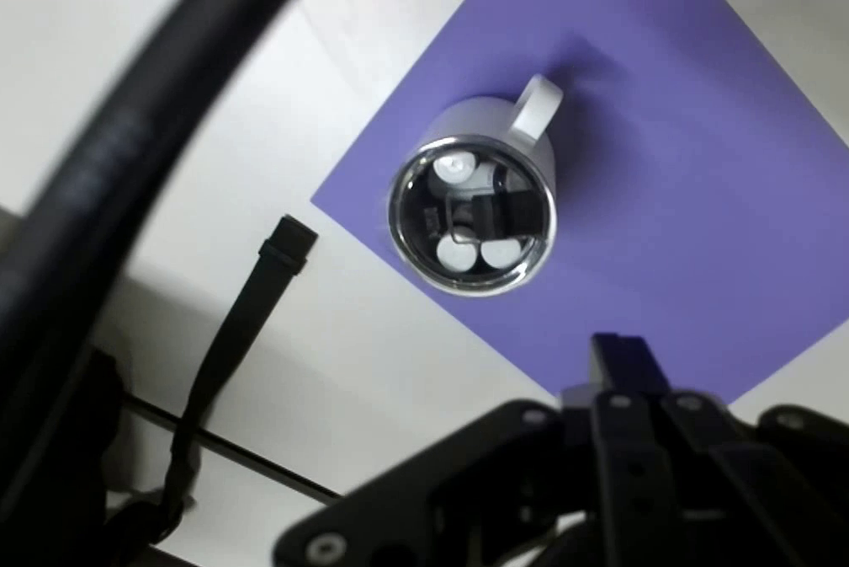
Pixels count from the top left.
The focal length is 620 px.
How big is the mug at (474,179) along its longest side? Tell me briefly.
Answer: 11.5 cm end to end.
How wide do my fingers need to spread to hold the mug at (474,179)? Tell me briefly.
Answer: My estimate is 7.9 cm.
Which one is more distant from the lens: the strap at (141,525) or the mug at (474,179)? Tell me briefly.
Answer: That would be the strap.
